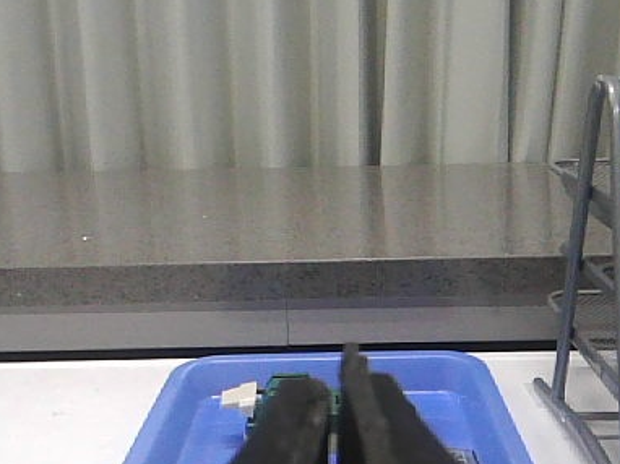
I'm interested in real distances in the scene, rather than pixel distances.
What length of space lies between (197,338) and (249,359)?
10.7cm

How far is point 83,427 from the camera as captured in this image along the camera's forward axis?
63.5 centimetres

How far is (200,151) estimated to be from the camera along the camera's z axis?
1.284 meters

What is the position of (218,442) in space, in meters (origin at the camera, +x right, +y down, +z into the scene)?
(-0.068, 0.156, 0.592)

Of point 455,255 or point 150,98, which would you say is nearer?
point 455,255

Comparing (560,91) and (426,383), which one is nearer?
(426,383)

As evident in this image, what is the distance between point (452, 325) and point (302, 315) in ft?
0.468

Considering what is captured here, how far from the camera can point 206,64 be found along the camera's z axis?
1.268 meters

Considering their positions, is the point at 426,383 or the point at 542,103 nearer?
the point at 426,383

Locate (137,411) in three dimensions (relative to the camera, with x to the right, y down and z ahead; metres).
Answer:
(-0.141, 0.147, 0.656)

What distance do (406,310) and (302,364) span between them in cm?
13.1

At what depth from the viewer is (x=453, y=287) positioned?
740 millimetres

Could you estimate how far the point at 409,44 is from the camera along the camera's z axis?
4.099ft

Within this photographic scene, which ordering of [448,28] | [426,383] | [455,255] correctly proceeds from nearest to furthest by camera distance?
1. [426,383]
2. [455,255]
3. [448,28]

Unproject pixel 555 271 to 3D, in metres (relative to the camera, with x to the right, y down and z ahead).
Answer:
(0.227, 0.037, 0.729)

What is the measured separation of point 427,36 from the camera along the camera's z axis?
4.148ft

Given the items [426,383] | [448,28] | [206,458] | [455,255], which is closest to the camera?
[206,458]

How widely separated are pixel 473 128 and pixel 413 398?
2.320ft

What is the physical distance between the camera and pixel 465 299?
0.744 meters

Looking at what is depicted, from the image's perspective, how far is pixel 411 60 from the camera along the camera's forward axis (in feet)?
4.131

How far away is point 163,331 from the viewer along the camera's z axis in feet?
2.515

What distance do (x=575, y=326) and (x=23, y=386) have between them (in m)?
0.473

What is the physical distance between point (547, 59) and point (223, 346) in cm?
74.5
